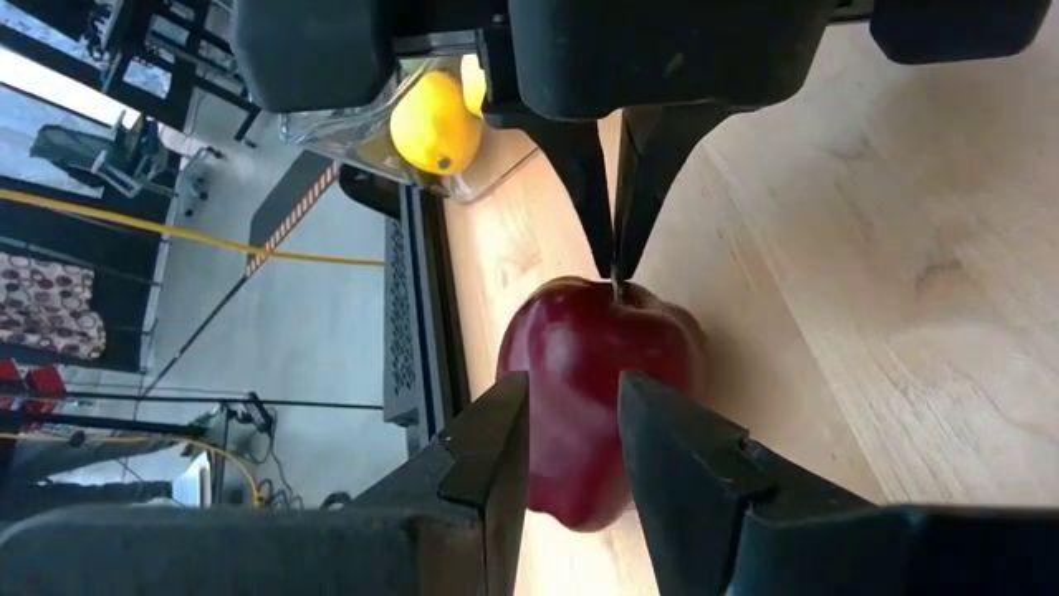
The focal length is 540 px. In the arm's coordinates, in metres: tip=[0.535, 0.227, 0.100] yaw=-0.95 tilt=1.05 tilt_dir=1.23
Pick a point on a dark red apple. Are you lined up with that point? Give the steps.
Dark red apple: at (589, 331)
Where the gripper would land if it went straight down: (782, 454)
Gap right in the image ≈ -0.024 m
Gap up in the image ≈ 0.032 m
Image right, in the arm's axes = (cos(yaw), sin(yaw)) = (cos(-0.95), sin(-0.95)) = (0.582, -0.813)
Image up, in the arm's axes = (-sin(yaw), cos(yaw)) = (0.813, 0.582)
Move = gap right × image right + gap up × image up = -0.024 × (0.582, -0.813) + 0.032 × (0.813, 0.582) = (0.012, 0.038) m
Goal = tip + move = (0.535, 0.227) + (0.012, 0.038) = (0.547, 0.265) m
Length of the move = √(0.012² + 0.038²) = 0.040 m
Lined up (within 0.02 m)? 0.040 ≥ 0.02, so no
